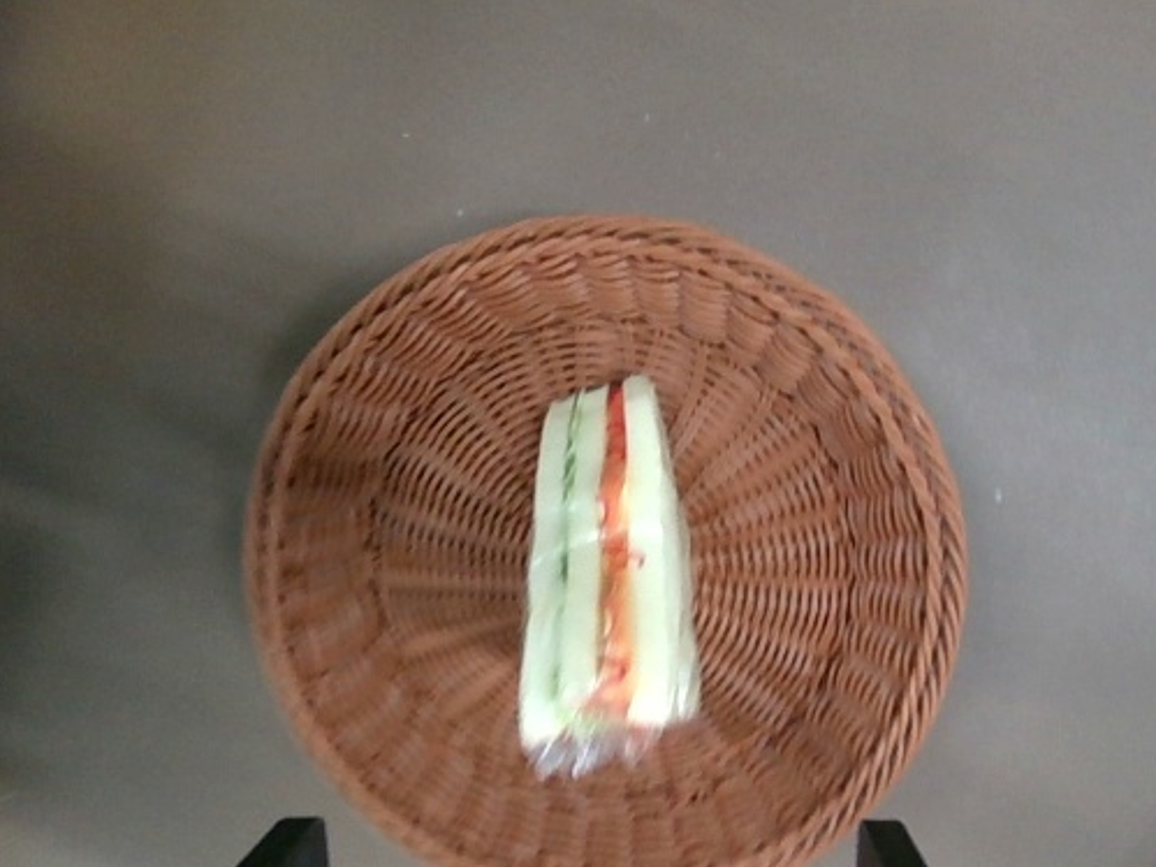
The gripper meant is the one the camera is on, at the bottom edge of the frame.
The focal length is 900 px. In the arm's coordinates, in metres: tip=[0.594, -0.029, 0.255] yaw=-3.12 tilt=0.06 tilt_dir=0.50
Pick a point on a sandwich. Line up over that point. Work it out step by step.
Sandwich: pixel (603, 587)
Where the gripper would land: (652, 614)
Error right in the picture ≈ -0.018 m
Error up in the picture ≈ 0.007 m
Picture right, in the arm's axes = (cos(yaw), sin(yaw)) = (cos(-3.12), sin(-3.12)) = (-1.000, -0.022)
Picture up, in the arm's axes = (-sin(yaw), cos(yaw)) = (0.022, -1.000)
Move = error right * picture right + error up * picture up = -0.018 * (-1.000, -0.022) + 0.007 * (0.022, -1.000) = (0.018, -0.007) m
New position = tip + move = (0.594, -0.029) + (0.018, -0.007) = (0.612, -0.036) m
Length of the move = sqrt(0.018^2 + (-0.007)^2) = 0.019 m
Lined up before moving (within 0.02 m)? 0.019 < 0.02, so yes
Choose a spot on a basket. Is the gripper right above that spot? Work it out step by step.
Basket: pixel (846, 740)
Where the gripper would land: (652, 614)
Error right in the picture ≈ 0.078 m
Error up in the picture ≈ -0.076 m
Picture right, in the arm's axes = (cos(yaw), sin(yaw)) = (cos(-3.12), sin(-3.12)) = (-1.000, -0.022)
Picture up, in the arm's axes = (-sin(yaw), cos(yaw)) = (0.022, -1.000)
Move = error right * picture right + error up * picture up = 0.078 * (-1.000, -0.022) + (-0.076) * (0.022, -1.000) = (-0.080, 0.074) m
New position = tip + move = (0.594, -0.029) + (-0.080, 0.074) = (0.514, 0.045) m
Length of the move = sqrt((-0.080)^2 + 0.074^2) = 0.109 m
Lined up (within 0.02 m)? 0.109 >= 0.02, so no
